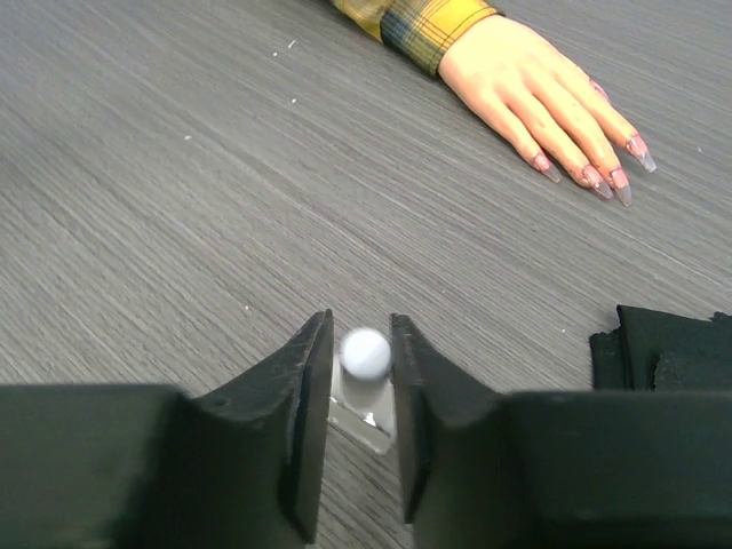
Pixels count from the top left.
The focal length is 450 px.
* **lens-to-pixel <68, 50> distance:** 31.2 centimetres
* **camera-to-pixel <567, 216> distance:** 25.4 centimetres
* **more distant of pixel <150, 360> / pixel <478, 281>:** pixel <478, 281>
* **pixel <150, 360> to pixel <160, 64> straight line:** 22.2 centimetres
